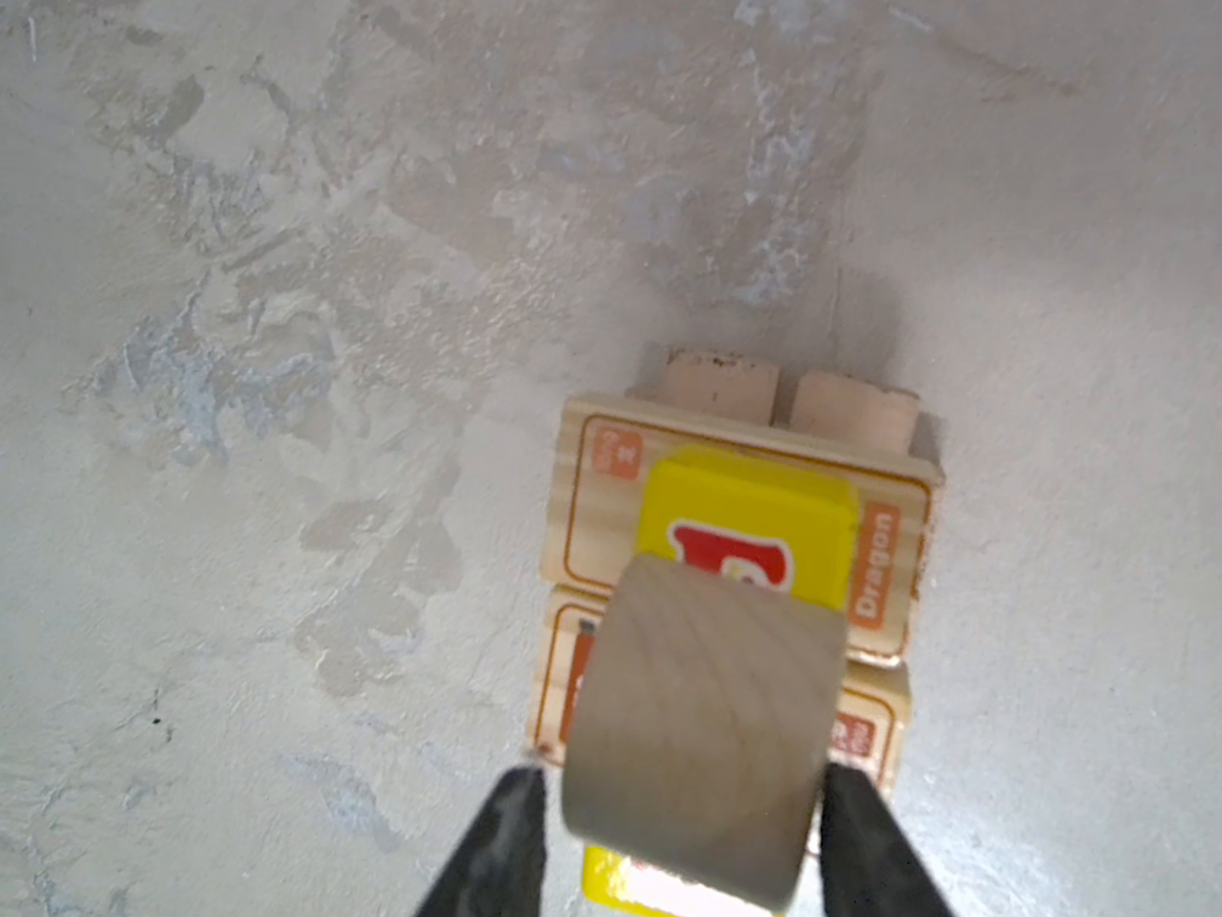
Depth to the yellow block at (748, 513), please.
Looks like 4.3 in.

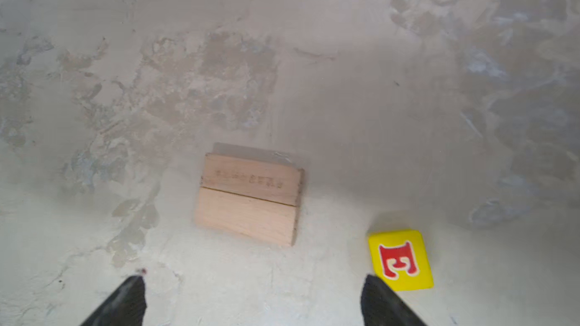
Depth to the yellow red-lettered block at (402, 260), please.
Looks like 6.3 in.

